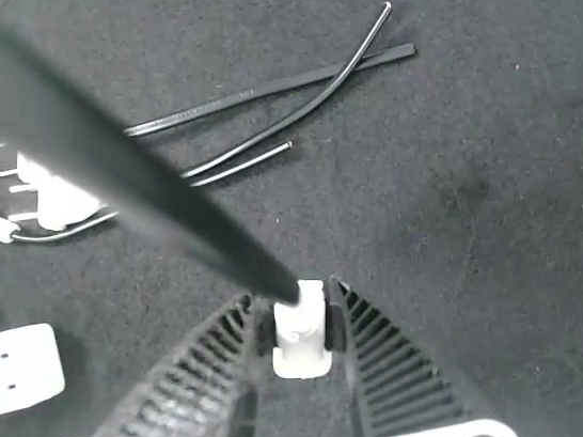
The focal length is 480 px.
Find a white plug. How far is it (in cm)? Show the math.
Position in the image: (299, 339)
Edge pixels: (276, 329), (325, 329)
Apparent span = 325 - 276 = 49 px
Real span ≈ 1.2 cm
Distance from the camera = focal length * real span / apparent span = 480 * 1.2 / 49 = 11.8 cm
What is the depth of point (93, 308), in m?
0.202
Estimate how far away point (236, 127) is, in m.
0.201
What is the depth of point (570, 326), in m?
0.167
